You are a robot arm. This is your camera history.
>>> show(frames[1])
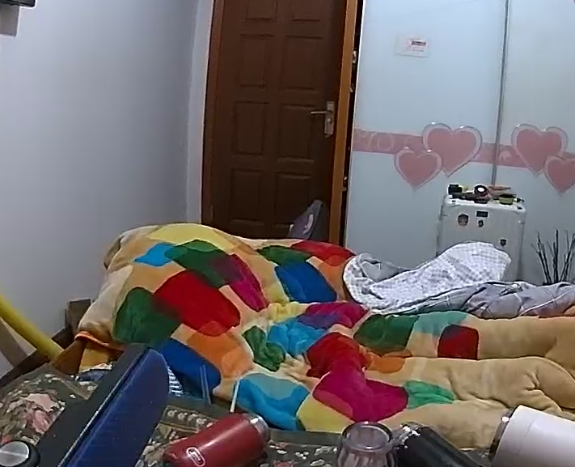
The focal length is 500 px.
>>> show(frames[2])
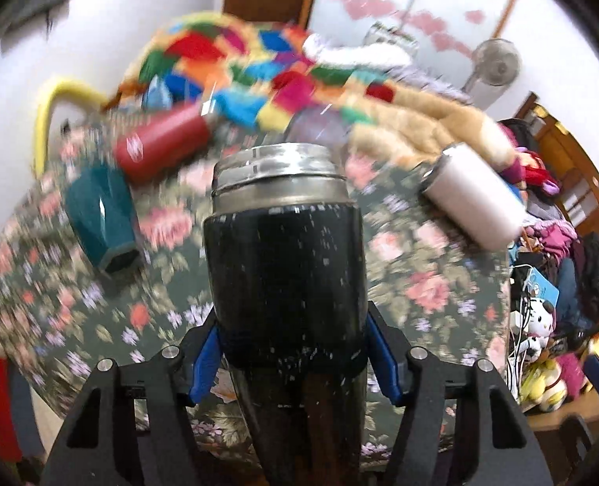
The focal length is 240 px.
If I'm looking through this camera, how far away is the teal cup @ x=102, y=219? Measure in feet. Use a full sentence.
From the lens, the teal cup @ x=102, y=219 is about 0.5 ft away.
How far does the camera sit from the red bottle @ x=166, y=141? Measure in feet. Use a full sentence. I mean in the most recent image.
The distance between the lens and the red bottle @ x=166, y=141 is 0.7 ft.
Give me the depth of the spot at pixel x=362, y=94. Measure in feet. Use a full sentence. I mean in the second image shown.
From where the picture was taken, the spot at pixel x=362, y=94 is about 1.9 ft away.
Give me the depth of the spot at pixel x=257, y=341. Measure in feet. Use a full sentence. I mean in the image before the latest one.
The spot at pixel x=257, y=341 has a depth from the camera of 3.3 ft.
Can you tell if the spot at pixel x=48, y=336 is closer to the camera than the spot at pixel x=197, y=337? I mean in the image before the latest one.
no
